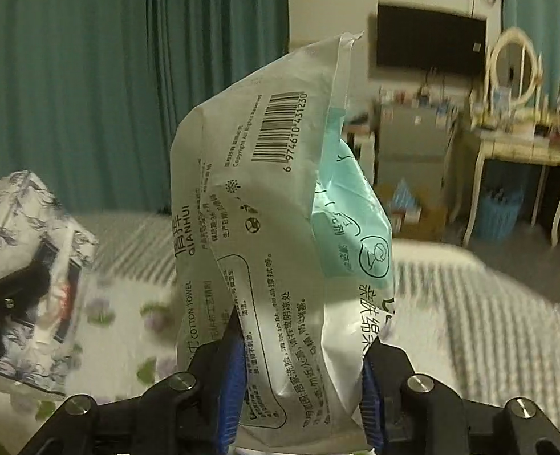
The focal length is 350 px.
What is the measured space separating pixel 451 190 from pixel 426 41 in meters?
0.992

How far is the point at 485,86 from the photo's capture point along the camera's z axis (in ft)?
6.018

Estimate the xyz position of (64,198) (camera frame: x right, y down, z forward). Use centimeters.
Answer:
(-98.0, -13.1, 138.0)

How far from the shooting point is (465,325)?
1.463ft

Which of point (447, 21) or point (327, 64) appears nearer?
point (327, 64)

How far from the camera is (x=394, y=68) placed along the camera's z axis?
195.8 cm

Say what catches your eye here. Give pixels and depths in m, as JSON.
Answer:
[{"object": "curtains", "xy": [73, 30], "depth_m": 1.261}]

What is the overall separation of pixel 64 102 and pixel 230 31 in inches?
47.46

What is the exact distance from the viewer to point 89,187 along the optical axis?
1.564 m

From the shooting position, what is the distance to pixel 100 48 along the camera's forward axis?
1.508m

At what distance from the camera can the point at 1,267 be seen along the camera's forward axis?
0.152 m

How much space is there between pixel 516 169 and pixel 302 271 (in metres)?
2.506

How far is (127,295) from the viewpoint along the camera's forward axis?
1.841 feet

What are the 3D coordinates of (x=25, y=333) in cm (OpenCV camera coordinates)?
(-15.5, 6.4, 16.5)

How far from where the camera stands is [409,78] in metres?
1.967

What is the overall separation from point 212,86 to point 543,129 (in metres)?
2.187

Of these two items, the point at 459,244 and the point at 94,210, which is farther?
the point at 459,244

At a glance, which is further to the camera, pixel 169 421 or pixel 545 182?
pixel 545 182
